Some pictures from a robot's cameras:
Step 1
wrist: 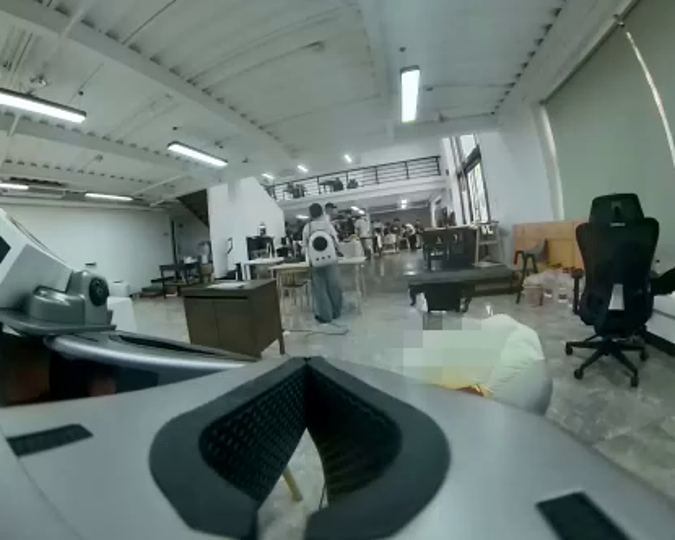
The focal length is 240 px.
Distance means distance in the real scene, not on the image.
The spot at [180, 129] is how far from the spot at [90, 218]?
Approximately 3.25 meters.
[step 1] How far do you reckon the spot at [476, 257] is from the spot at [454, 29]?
Approximately 3.81 meters.
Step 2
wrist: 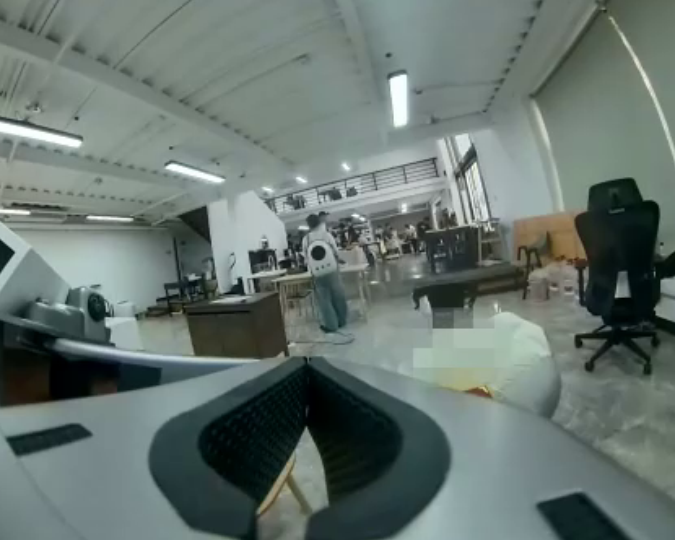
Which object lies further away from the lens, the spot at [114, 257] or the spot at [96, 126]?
The spot at [114, 257].
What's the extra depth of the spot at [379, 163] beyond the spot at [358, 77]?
Approximately 3.36 meters.
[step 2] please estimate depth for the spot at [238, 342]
Approximately 2.01 meters.
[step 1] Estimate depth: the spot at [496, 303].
Approximately 3.22 meters.
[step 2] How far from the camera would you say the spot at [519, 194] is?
Approximately 3.46 meters.
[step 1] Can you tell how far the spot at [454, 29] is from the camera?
Approximately 1.61 meters.
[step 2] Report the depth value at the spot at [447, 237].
Approximately 4.87 meters.
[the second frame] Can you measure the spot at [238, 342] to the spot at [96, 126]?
Approximately 3.04 meters.
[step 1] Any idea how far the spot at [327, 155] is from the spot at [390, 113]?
Approximately 1.58 meters.
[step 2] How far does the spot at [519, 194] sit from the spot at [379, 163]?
Approximately 3.26 meters.
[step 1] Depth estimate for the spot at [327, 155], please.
Approximately 4.44 meters.
